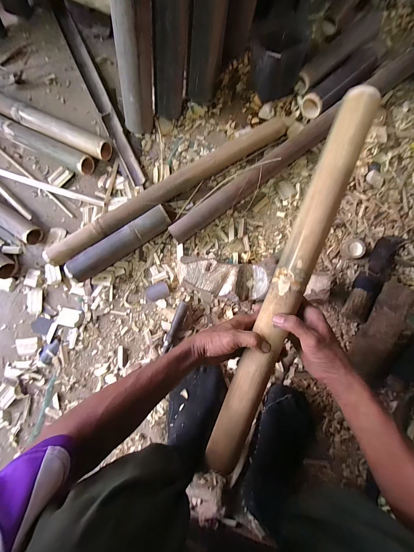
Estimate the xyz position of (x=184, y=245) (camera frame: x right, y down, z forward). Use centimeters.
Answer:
(-5.5, -7.5, 59.3)

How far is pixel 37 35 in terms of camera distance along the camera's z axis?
707mm

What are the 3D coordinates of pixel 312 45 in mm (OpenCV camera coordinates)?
(286, -623, 643)

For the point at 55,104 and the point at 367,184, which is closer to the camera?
the point at 367,184

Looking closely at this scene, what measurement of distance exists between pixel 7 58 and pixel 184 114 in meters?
0.575

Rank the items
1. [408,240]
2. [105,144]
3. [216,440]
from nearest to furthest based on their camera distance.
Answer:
[216,440] → [408,240] → [105,144]

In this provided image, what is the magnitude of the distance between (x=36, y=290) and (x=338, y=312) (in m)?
0.734

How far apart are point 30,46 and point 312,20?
81.4 cm

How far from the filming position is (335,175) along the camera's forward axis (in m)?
0.364

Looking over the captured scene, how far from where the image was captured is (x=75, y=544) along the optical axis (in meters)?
0.146

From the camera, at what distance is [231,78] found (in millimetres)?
649

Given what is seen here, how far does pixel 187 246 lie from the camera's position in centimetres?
59.3

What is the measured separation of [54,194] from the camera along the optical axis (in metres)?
0.634

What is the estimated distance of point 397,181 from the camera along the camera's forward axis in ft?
1.889

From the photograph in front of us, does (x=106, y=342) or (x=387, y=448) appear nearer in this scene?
(x=387, y=448)

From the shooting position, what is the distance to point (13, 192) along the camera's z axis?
644mm

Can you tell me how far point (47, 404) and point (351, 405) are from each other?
624mm

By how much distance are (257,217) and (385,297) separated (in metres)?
0.331

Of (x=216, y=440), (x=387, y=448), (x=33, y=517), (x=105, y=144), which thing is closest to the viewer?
(x=33, y=517)

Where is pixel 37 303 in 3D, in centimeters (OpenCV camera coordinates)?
(-42.2, 7.0, 59.0)

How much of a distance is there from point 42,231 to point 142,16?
503 mm

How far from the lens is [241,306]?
1.866ft

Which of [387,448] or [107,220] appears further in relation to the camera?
[107,220]
